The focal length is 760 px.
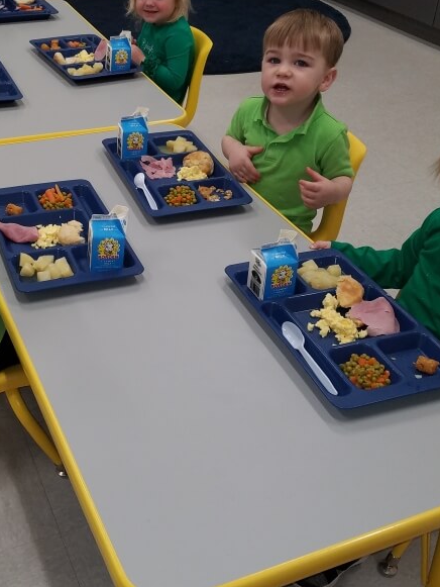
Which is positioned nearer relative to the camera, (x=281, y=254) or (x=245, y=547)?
(x=245, y=547)

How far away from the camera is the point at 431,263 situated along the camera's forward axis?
54.3 inches

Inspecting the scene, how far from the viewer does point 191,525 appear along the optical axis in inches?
34.2

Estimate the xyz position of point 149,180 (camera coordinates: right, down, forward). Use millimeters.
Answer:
(-139, -224, 1495)

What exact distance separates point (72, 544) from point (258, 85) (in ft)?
8.57

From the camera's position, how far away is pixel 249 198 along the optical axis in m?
1.48

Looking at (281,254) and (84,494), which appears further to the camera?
(281,254)

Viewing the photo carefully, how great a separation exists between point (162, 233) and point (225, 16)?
3459 millimetres

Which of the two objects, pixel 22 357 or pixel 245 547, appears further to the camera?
pixel 22 357

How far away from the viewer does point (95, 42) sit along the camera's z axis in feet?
7.27

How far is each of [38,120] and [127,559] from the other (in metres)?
1.20

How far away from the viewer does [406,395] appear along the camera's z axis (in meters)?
1.04

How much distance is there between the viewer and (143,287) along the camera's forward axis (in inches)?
48.6

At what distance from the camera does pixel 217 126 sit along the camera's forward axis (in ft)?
10.6

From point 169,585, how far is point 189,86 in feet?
5.78

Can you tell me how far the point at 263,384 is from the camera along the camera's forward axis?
1064mm

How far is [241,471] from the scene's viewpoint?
937 mm

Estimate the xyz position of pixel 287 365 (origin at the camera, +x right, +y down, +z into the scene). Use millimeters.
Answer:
(94, 101, 1103)

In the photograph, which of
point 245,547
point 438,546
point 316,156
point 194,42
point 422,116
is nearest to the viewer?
point 245,547

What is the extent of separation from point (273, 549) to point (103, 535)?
186 millimetres

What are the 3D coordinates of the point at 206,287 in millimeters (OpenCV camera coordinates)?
(-23, -10, 1245)

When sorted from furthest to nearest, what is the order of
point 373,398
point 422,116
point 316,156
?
point 422,116 > point 316,156 > point 373,398

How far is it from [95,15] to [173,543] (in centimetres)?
405
